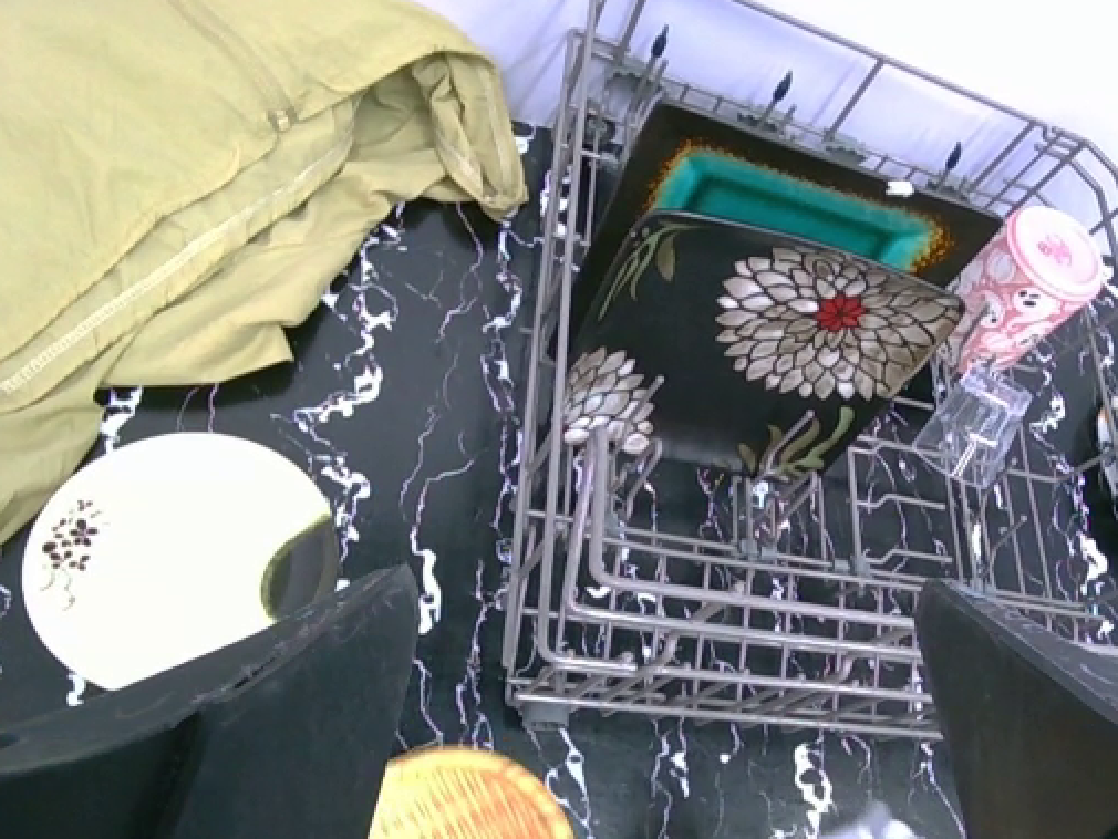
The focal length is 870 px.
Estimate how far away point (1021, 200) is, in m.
0.778
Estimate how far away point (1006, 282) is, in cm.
63.5
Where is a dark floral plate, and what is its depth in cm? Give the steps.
Location: (747, 344)
Opposite edges: (585, 321), (910, 378)
Size in the image = √((910 - 585)² + (378 - 321)²) = 330 px
True size ≈ 19.3 cm
Depth = focal length × true size / size in the image = 870 × 19.3 / 330 = 50.9 cm
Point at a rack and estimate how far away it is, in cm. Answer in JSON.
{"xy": [771, 563], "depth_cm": 61.0}
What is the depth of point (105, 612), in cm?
45.0
